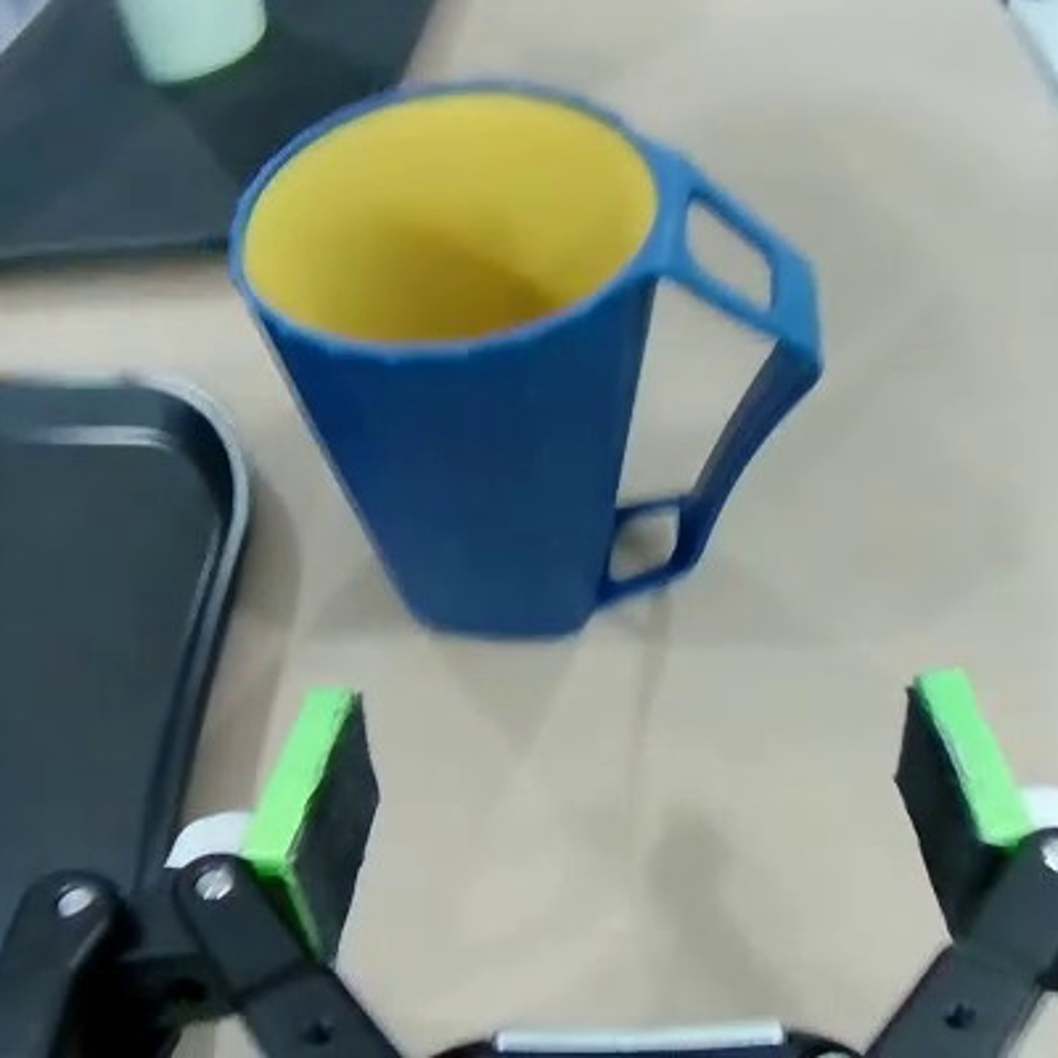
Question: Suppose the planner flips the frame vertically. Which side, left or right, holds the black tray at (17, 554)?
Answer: left

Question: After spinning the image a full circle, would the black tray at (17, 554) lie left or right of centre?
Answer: left

